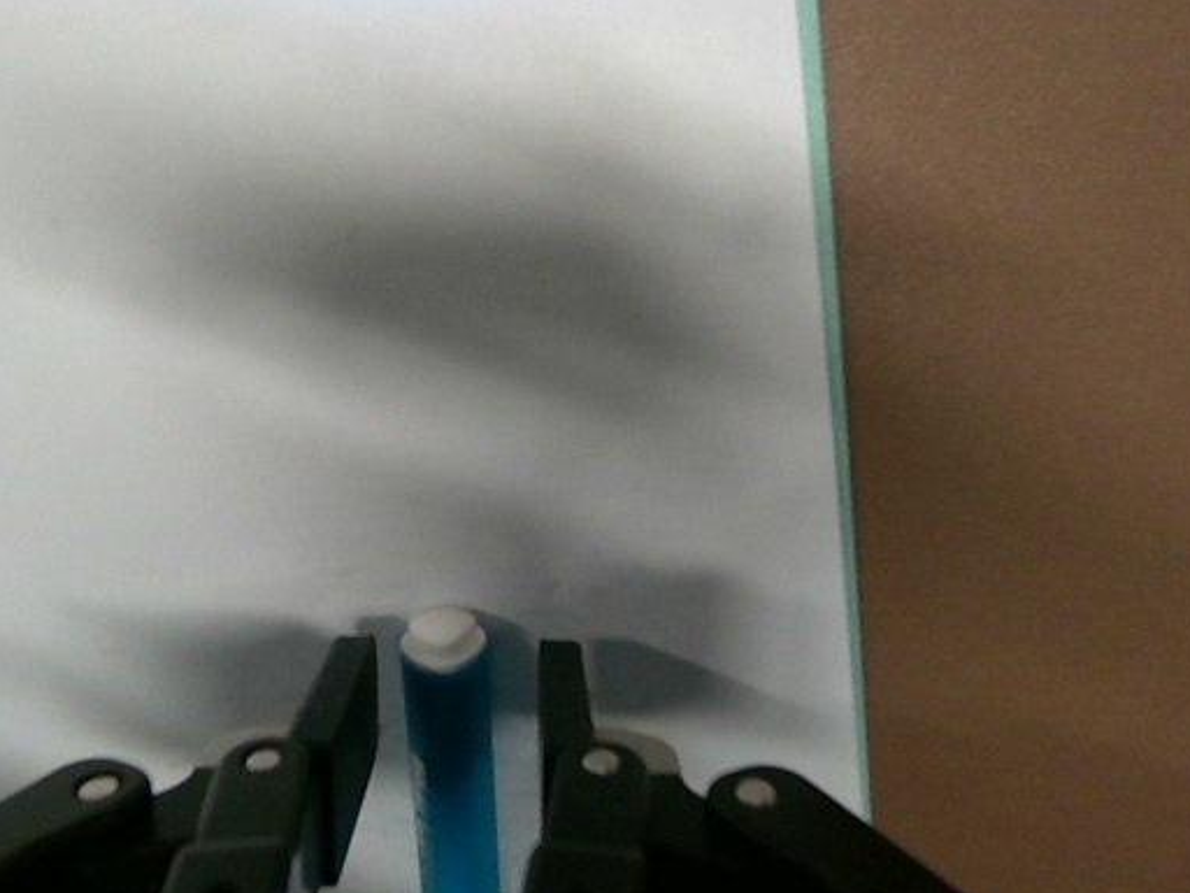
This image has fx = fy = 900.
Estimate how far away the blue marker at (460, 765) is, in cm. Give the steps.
Real size ~ 1.4 cm
Endpoints: (413, 769), (491, 764)
Apparent size = sqrt((491 - 413)**2 + (769 - 764)**2) = 78 px
Depth = focal length * real size / apparent size = 900 * 1.4 / 78 = 16.2 cm
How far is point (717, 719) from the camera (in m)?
0.17
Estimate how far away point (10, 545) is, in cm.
16.5
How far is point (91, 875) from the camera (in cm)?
10.1
